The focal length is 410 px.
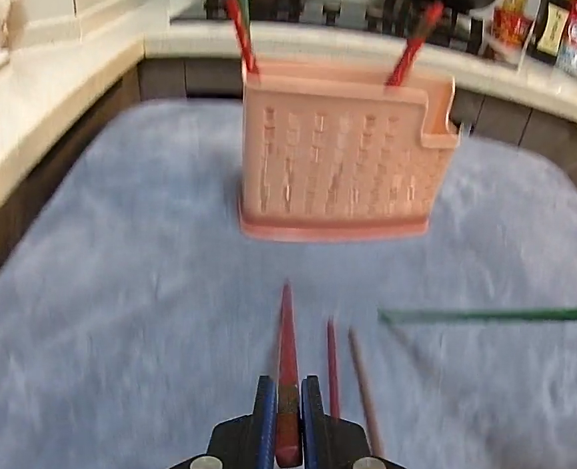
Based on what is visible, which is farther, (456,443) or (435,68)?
(435,68)

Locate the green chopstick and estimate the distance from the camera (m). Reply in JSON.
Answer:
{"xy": [501, 313], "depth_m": 0.323}

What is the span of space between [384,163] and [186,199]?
0.640 feet

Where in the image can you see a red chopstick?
[287,341]

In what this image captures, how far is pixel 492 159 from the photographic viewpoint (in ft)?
1.789

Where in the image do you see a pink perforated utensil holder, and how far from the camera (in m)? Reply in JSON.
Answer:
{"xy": [337, 165], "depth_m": 0.330}

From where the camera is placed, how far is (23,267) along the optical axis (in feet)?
1.036

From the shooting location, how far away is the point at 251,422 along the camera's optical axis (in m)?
0.094

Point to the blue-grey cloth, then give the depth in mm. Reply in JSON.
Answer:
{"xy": [87, 315], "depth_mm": 287}

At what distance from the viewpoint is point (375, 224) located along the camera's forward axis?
37.8 cm

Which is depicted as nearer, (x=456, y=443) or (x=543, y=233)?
(x=456, y=443)

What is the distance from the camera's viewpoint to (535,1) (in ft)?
3.378

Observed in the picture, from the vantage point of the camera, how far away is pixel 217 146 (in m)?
0.484

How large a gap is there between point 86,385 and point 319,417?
21.7 cm

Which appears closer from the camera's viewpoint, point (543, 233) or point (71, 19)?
point (543, 233)

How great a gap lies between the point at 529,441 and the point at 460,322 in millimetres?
116

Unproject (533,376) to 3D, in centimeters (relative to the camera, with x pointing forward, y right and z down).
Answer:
(28.1, 20.4, 11.2)

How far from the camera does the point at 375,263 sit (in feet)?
1.180

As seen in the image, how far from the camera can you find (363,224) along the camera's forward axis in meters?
0.375

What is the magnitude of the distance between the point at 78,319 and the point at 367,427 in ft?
0.752

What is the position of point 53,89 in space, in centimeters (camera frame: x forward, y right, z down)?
(48.7, -33.0, -21.5)
